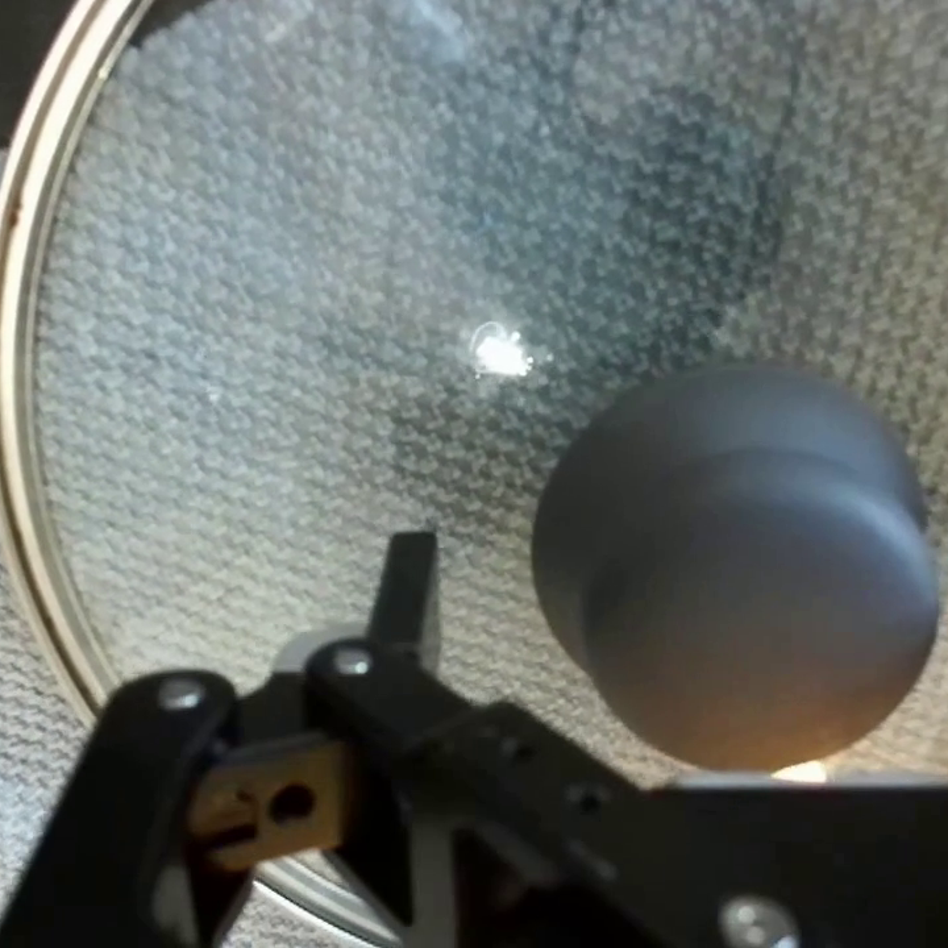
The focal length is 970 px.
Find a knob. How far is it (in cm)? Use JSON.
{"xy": [761, 594], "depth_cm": 13.5}
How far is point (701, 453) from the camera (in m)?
0.14
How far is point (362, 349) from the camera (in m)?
0.18
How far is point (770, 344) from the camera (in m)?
0.18
